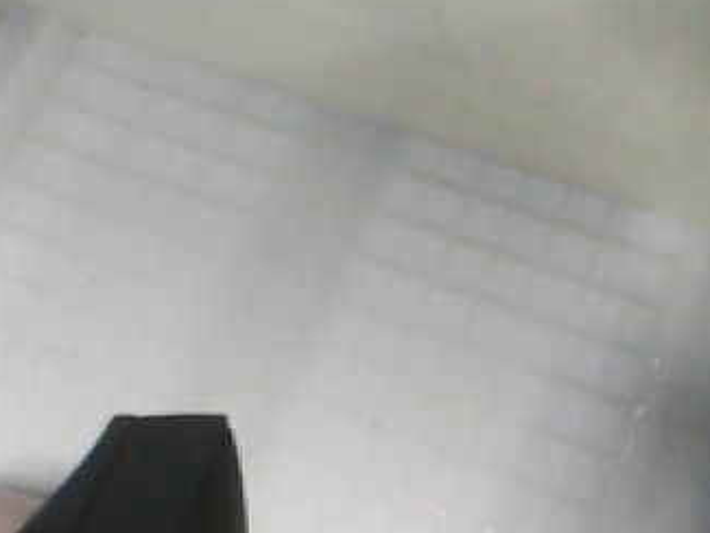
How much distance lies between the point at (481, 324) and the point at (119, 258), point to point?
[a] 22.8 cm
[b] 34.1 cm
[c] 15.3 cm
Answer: [c]
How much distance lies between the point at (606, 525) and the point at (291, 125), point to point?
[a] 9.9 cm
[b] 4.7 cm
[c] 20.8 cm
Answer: [c]
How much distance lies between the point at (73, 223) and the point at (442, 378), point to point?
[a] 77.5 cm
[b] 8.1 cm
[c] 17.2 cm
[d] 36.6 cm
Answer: [c]
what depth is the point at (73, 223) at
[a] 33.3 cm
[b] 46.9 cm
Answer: [b]
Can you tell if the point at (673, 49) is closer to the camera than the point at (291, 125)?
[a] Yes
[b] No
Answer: [a]
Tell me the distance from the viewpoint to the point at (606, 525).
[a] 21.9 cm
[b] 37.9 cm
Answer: [b]
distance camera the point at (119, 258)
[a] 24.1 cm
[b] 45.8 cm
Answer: [b]
